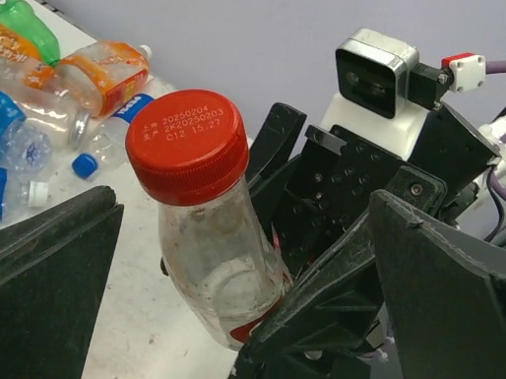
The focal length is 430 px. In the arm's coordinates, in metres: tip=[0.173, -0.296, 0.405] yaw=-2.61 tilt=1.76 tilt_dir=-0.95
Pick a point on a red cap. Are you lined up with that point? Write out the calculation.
Red cap: pixel (187, 143)
Spot straight below the gripper: (237, 202)
Offset right in the image ≈ -0.025 m
Offset up in the image ≈ -0.001 m
Image right, in the arm's axes = (cos(yaw), sin(yaw)) = (cos(-2.61), sin(-2.61)) = (-0.862, -0.507)
Image up, in the arm's axes = (-sin(yaw), cos(yaw)) = (0.507, -0.862)
Move = offset right × image right + offset up × image up = -0.025 × (-0.862, -0.507) + (-0.001) × (0.507, -0.862) = (0.021, 0.014) m
New position = tip + move = (0.173, -0.296) + (0.021, 0.014) = (0.194, -0.282) m
Length of the move = √(0.021² + 0.014²) = 0.025 m
Lined up (within 0.02 m)? 0.025 ≥ 0.02, so no
